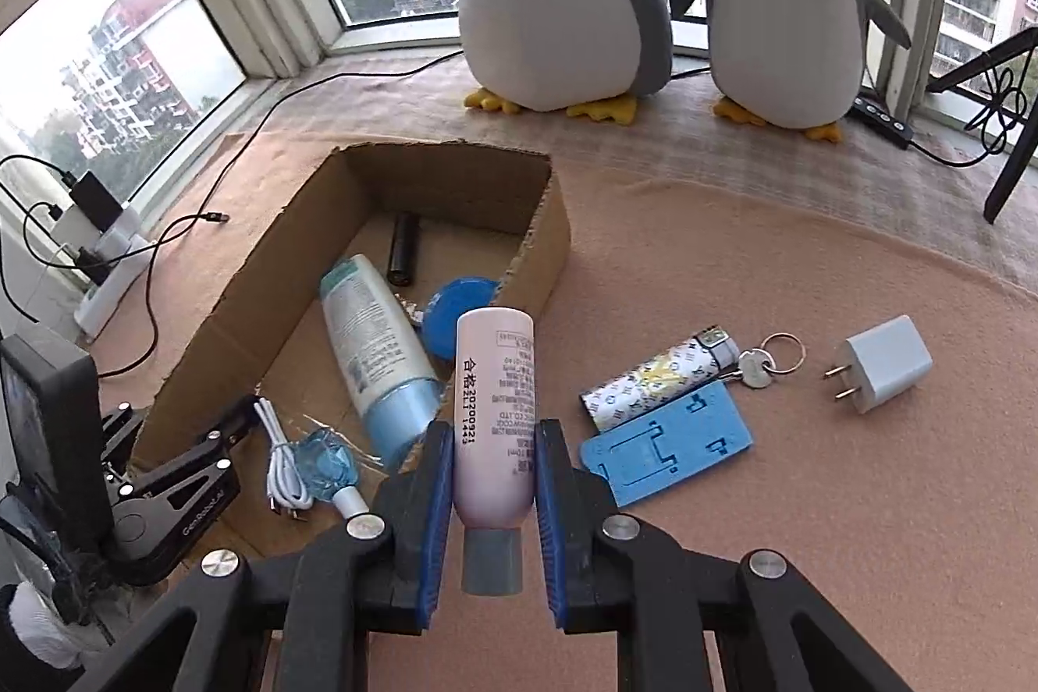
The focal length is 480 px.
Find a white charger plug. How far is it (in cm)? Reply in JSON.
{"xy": [886, 359], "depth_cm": 17.5}
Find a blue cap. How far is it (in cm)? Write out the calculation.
Location: (396, 418)
Edge pixels: (373, 452), (426, 376)
Size in the image = √((426 - 373)² + (452 - 376)²) = 93 px
Real size ≈ 4.5 cm
Depth = focal length × real size / size in the image = 480 × 4.5 / 93 = 23.2 cm
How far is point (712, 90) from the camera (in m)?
0.346
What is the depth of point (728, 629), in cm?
6.2
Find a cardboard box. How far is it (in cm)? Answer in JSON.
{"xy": [492, 207], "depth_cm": 29.0}
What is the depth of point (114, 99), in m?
0.425
